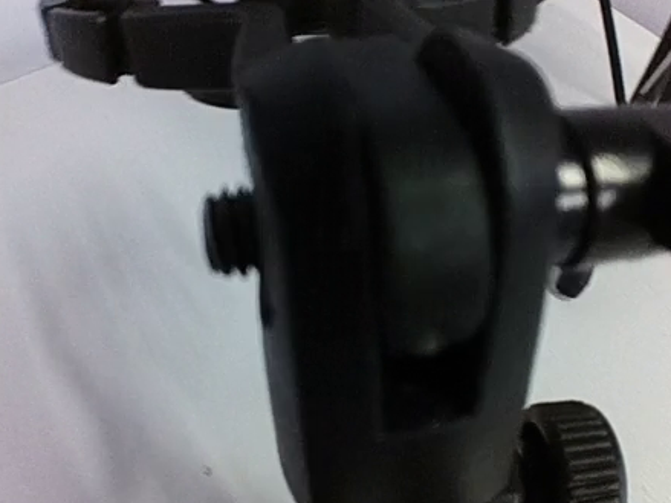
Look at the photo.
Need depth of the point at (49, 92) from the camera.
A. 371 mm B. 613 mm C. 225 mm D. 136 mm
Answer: A
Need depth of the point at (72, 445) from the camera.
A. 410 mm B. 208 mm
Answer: B
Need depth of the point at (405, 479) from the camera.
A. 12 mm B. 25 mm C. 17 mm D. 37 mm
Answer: D
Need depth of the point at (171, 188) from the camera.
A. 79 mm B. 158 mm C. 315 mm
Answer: C
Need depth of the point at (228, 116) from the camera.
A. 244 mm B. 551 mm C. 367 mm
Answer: C
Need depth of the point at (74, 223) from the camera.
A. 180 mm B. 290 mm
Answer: B
